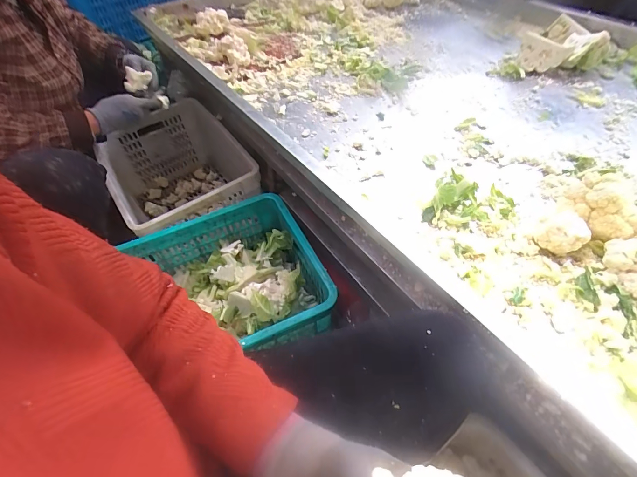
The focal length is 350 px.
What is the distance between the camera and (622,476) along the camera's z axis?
1.164 ft

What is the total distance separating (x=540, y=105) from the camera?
854 millimetres

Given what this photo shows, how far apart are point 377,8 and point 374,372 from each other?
143.2cm

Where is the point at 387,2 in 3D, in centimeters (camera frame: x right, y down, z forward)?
(25.7, -88.4, 129.0)

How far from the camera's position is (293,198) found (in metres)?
0.86

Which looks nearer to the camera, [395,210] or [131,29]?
[395,210]

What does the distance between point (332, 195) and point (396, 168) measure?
0.21 m

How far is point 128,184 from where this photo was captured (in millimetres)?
1219

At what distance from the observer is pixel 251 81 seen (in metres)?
0.98

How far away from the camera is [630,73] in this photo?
0.91 meters

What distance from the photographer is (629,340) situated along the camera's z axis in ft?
1.47

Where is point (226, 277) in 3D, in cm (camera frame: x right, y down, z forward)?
(-20.4, 8.6, 76.3)

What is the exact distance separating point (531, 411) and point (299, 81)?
94.0 cm

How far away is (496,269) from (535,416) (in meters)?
0.21

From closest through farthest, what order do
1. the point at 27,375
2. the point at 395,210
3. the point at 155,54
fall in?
the point at 27,375 < the point at 395,210 < the point at 155,54

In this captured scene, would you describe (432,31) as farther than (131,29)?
No

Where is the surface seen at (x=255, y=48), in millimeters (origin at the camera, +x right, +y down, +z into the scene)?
(-195, -587, 1066)

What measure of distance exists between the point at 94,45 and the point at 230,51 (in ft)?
1.20

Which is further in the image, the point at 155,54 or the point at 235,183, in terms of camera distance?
the point at 155,54

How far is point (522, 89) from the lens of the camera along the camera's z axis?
0.91 m

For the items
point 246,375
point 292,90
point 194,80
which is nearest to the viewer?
point 246,375

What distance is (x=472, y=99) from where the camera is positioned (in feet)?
2.88

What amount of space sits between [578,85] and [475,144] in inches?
16.42
